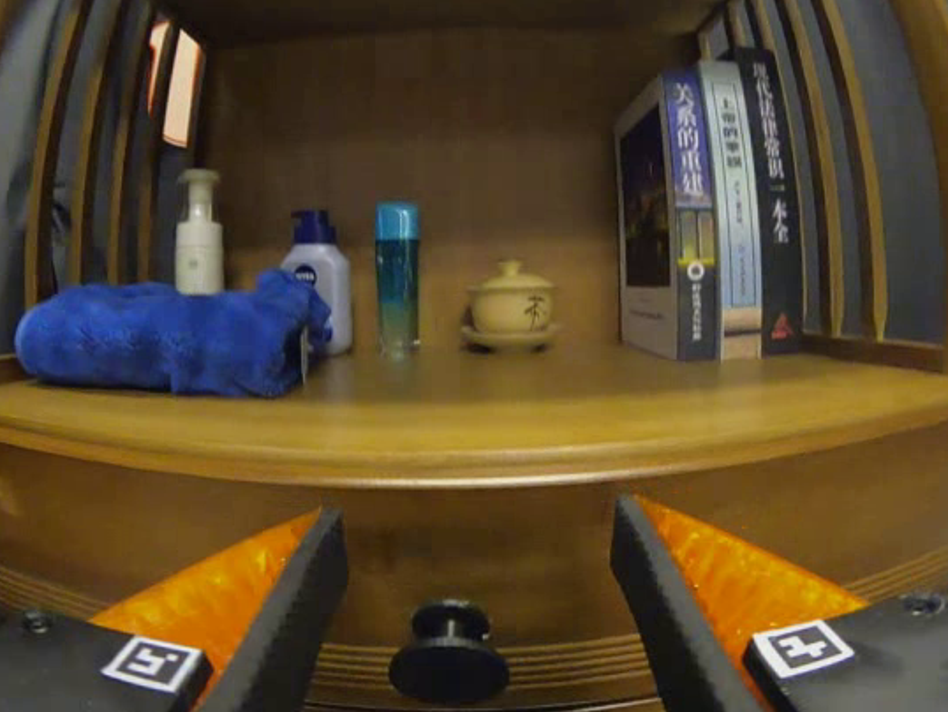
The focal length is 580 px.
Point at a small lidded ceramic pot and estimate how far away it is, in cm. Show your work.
Pixel: (511, 305)
Edges: (467, 305), (554, 305)
Apparent size = 554 - 467 = 87 px
True size ≈ 7.5 cm
Depth = focal length × true size / apparent size = 580 × 7.5 / 87 = 50.0 cm
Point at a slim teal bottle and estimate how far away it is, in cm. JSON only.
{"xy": [397, 279], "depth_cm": 50.1}
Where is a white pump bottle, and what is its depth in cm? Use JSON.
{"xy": [198, 235], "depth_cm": 48.3}
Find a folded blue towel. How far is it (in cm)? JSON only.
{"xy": [161, 337], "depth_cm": 27.3}
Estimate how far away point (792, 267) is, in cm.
39.6
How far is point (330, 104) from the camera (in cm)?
57.7
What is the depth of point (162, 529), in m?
0.196
